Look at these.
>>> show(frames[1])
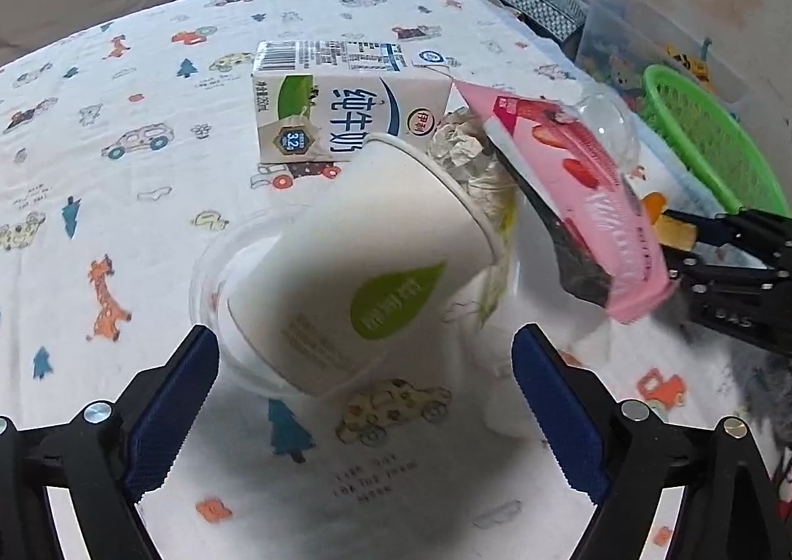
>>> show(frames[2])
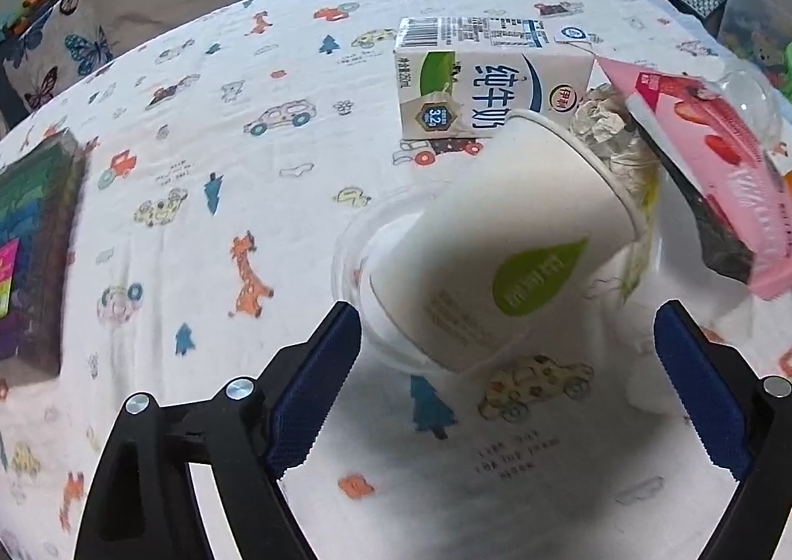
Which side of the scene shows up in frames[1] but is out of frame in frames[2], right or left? right
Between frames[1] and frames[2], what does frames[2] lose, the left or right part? right
